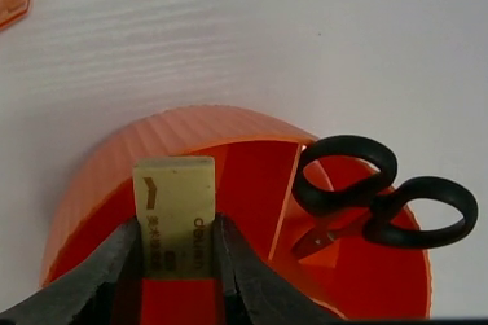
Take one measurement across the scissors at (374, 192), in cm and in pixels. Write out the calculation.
Real span ≈ 5.2 cm
Edges: (295, 199), (461, 185)
Span in pixels = √((461 − 295)² + (199 − 185)²) = 167 px
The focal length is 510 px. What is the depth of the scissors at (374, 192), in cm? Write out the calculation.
Depth = focal length × real span / span in pixels = 510 × 5.2 / 167 = 15.9 cm
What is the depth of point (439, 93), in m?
0.28
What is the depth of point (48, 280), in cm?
17.1
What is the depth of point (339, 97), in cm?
26.6
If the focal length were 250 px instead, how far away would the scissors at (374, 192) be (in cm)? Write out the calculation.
Depth = focal length × real span / span in pixels = 250 × 5.2 / 167 = 7.8 cm
